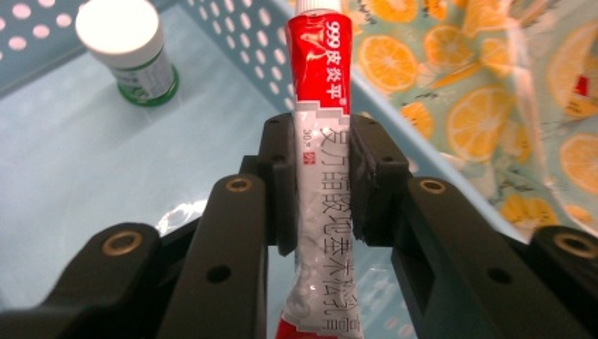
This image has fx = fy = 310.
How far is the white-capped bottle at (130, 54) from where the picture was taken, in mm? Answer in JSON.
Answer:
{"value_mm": 158}
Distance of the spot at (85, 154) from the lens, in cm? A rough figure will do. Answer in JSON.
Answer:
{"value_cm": 19}
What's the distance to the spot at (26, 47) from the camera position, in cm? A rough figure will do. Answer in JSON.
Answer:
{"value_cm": 19}
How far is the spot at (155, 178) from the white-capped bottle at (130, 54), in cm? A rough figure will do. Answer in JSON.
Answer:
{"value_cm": 7}
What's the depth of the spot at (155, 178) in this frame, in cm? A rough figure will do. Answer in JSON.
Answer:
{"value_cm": 19}
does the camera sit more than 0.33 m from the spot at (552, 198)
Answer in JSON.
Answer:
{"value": false}
